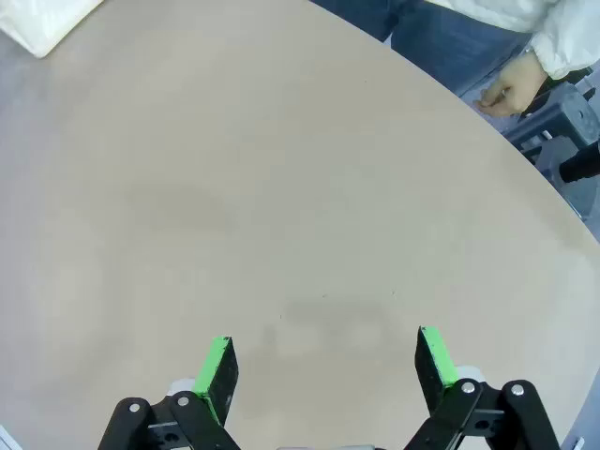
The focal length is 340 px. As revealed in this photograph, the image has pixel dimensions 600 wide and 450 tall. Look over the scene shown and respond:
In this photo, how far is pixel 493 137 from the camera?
324 millimetres

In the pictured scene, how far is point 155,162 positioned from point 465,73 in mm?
476

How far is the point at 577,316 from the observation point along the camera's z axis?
0.298 m

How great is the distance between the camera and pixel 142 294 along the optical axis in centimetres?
26.1

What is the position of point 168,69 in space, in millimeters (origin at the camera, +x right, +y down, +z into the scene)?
(-136, -168, 300)

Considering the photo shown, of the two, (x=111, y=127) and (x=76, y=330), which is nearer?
(x=76, y=330)

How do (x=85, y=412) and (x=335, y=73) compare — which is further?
(x=335, y=73)

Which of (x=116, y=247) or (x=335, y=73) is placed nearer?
(x=116, y=247)

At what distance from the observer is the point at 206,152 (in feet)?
0.946

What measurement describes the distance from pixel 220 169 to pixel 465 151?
24.4 cm

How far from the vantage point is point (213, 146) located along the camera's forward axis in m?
0.290

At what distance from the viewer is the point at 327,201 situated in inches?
11.44

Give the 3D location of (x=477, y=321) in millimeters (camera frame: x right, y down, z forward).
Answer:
(168, 83, 285)

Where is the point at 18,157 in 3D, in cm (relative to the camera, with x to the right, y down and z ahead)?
(-30.7, -8.2, 26.8)

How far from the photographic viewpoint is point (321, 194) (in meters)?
0.291

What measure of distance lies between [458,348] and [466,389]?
222 mm

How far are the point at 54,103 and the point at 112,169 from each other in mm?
127

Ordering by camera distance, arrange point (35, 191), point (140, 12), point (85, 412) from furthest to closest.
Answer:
point (140, 12)
point (35, 191)
point (85, 412)

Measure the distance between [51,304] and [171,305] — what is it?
0.126m

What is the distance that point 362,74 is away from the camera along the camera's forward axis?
0.319 m

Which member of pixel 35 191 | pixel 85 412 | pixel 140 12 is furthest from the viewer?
pixel 140 12

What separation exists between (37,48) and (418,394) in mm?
568

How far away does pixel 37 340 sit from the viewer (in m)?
0.241
